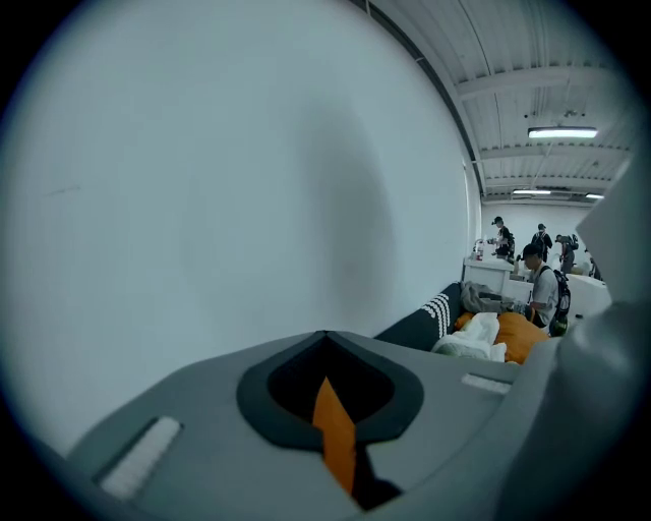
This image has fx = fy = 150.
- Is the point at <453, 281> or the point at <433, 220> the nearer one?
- the point at <433, 220>
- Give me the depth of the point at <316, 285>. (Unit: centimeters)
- 28.6 cm
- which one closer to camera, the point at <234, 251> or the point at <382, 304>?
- the point at <234, 251>
